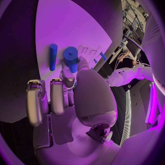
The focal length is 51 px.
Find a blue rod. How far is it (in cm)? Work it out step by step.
Position in the image: (53, 56)
Edge pixels: (52, 70), (53, 44)
Apparent size = √((53 - 52)² + (70 - 44)²) = 26 px
Real size ≈ 4.8 cm
Depth = focal length · real size / apparent size = 51 · 4.8 / 26 = 9.4 cm
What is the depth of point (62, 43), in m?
0.097
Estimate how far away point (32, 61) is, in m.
0.079
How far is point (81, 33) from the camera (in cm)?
10.5
